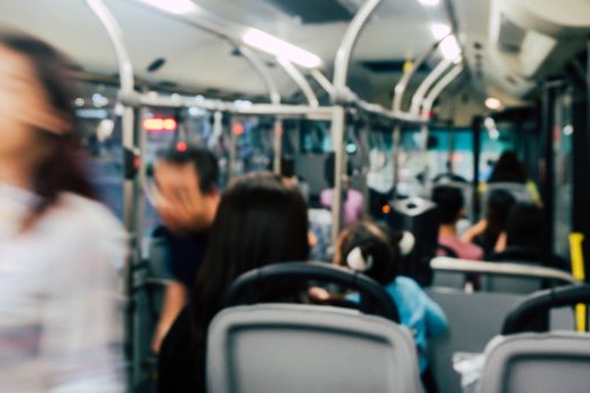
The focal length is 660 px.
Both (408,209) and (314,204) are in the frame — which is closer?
(408,209)

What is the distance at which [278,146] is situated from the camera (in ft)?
17.2

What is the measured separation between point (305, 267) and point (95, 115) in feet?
15.2

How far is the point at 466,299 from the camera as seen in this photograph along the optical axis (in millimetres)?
2740

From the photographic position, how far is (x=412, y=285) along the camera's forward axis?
8.25 feet

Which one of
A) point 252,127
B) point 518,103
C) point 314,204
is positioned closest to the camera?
point 314,204

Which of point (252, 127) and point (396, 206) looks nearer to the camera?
point (396, 206)

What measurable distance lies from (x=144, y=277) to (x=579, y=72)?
3.55 m

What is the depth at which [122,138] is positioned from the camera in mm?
3838

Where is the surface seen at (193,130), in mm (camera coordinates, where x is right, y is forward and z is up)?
(-862, 5535, 559)

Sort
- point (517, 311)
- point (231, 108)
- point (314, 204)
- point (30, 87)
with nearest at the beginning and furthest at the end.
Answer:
point (30, 87) < point (517, 311) < point (231, 108) < point (314, 204)

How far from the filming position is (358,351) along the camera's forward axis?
5.08ft

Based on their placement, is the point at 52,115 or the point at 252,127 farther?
the point at 252,127

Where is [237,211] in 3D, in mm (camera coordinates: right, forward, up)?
(-202, 2307, -51)

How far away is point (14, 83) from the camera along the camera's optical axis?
129cm

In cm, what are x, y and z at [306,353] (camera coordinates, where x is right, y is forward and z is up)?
(3, 160, -37)

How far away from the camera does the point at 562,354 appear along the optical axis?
1407 mm

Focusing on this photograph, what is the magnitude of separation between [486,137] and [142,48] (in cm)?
703

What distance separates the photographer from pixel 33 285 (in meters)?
1.23

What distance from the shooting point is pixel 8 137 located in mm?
1307

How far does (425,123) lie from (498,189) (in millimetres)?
2876

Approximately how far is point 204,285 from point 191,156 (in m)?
1.19

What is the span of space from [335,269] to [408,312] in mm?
886
